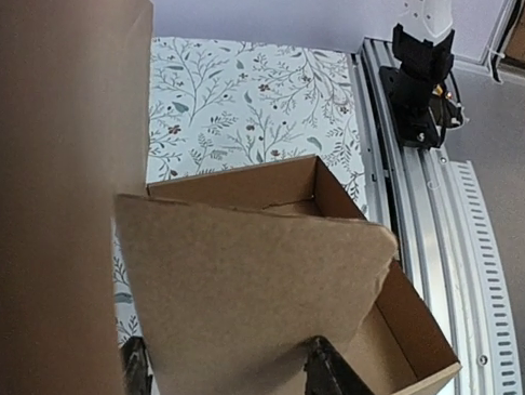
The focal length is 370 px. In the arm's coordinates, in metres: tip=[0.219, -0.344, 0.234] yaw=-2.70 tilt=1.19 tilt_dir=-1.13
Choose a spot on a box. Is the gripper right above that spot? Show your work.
Box: at (255, 260)
Spot straight below the gripper: (228, 355)
Offset right in the image ≈ 0.006 m
Offset up in the image ≈ 0.012 m
Image right, in the arm's axes = (cos(yaw), sin(yaw)) = (cos(-2.70), sin(-2.70)) = (-0.904, -0.427)
Image up, in the arm's axes = (-sin(yaw), cos(yaw)) = (0.427, -0.904)
Move = offset right * image right + offset up * image up = 0.006 * (-0.904, -0.427) + 0.012 * (0.427, -0.904) = (0.000, -0.013) m
New position = tip + move = (0.219, -0.344) + (0.000, -0.013) = (0.219, -0.357) m
Distance to move = sqrt(0.000^2 + (-0.013)^2) = 0.013 m
Lined up (within 0.02 m)? 0.013 < 0.02, so yes
